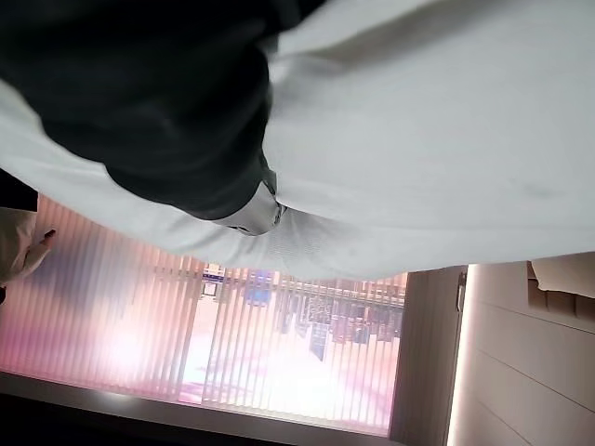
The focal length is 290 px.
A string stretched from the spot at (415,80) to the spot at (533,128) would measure four centimetres.
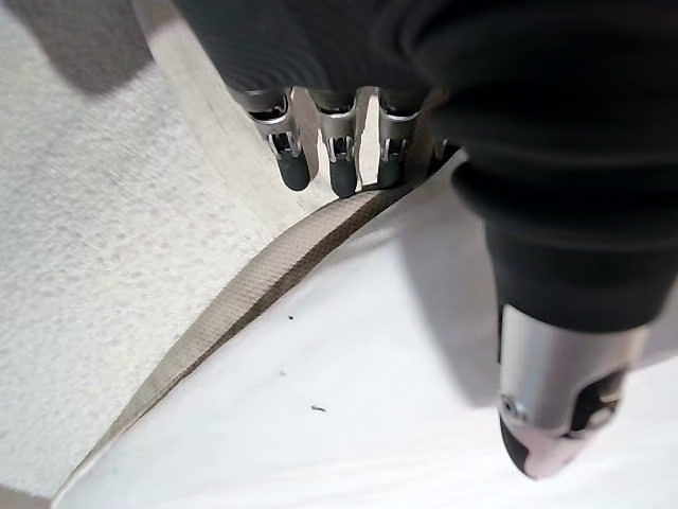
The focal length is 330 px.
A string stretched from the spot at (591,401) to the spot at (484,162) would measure seven centimetres.
